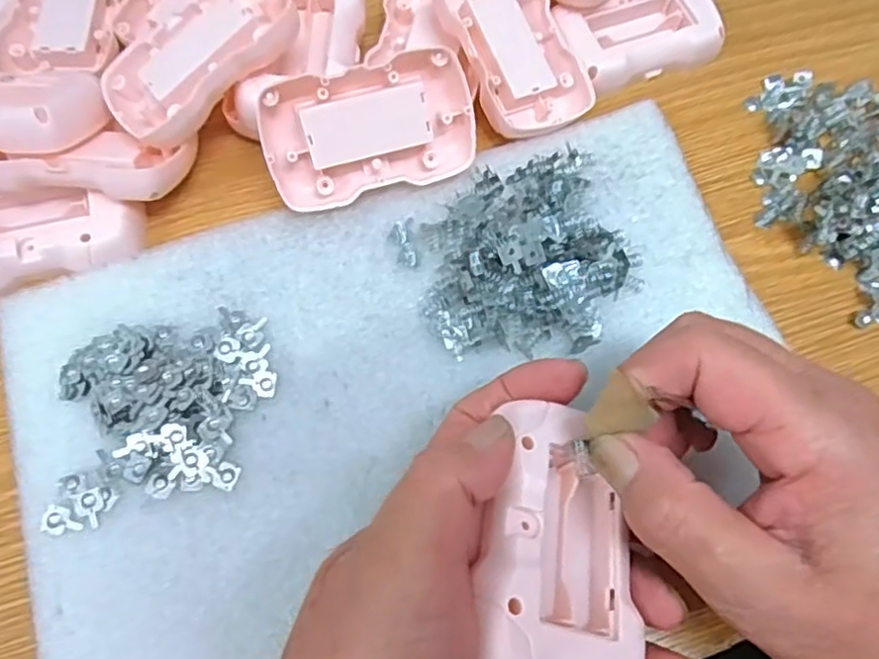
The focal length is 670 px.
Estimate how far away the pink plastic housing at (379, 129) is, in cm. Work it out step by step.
Endpoints: (262, 155), (472, 103)
Actual size: about 9.3 cm
Size in pixels = sqrt((472 - 262)^2 + (155 - 103)^2) = 216 px
Depth = focal length * actual size / size in pixels = 670 * 9.3 / 216 = 28.8 cm
